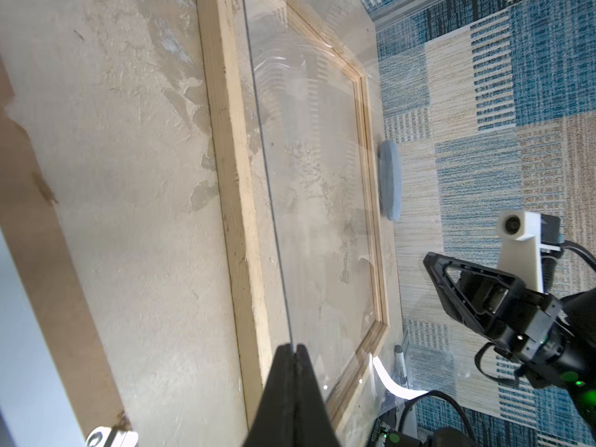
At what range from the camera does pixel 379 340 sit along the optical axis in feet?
1.476

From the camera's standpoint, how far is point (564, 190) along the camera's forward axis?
1.598ft

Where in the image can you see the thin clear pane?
[307, 162]

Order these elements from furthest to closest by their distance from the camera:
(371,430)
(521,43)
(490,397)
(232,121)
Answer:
(490,397) → (521,43) → (371,430) → (232,121)

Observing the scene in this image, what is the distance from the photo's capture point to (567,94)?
46.3 centimetres

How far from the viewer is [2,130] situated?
0.092m

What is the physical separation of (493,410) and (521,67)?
2.323ft

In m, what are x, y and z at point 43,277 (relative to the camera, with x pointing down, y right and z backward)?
(0.021, -0.105, -0.100)

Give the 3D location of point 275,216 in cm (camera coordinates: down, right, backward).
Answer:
(-0.6, -2.1, -22.6)

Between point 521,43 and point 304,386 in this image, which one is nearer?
point 304,386

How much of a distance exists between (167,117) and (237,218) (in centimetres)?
7.2

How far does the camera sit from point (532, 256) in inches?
10.73

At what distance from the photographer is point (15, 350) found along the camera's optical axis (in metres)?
0.093

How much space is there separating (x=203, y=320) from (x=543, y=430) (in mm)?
804

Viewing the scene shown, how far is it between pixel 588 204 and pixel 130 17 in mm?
716

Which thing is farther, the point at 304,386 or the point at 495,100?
the point at 495,100

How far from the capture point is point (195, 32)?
168mm

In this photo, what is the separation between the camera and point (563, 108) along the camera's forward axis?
469mm
